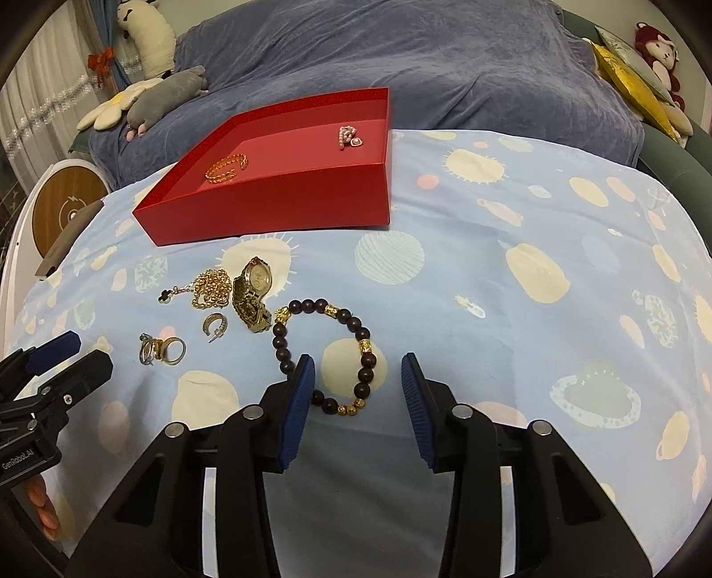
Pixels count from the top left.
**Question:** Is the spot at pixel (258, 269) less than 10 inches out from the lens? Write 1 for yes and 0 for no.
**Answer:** 1

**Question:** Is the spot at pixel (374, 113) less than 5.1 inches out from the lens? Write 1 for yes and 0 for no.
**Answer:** 0

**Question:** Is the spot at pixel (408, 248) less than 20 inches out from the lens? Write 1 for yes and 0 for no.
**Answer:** 1

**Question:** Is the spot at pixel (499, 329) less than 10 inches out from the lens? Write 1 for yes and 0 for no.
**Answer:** 1

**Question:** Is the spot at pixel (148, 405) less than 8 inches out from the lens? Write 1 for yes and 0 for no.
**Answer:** 1

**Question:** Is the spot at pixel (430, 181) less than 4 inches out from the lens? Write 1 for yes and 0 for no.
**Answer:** 0

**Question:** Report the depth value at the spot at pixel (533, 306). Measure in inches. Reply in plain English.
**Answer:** 5.5 inches from the camera.

